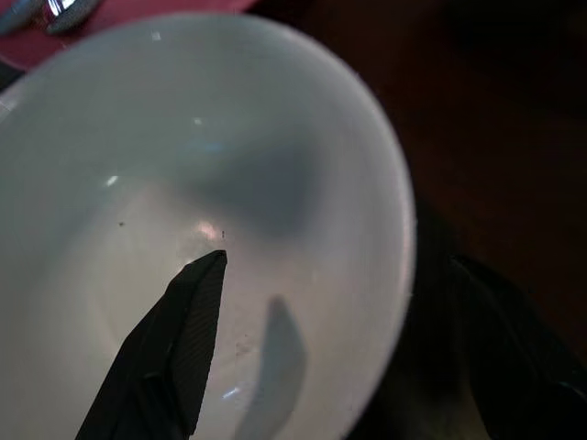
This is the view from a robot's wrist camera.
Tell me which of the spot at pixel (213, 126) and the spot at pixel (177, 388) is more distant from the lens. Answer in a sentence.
The spot at pixel (213, 126) sits farther back.
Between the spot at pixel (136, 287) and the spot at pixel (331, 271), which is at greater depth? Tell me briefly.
The spot at pixel (136, 287), by depth.
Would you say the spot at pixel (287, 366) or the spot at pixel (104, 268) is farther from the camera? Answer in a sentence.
The spot at pixel (104, 268) sits farther back.
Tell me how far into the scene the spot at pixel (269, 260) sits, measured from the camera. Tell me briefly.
Around 5.2 inches.
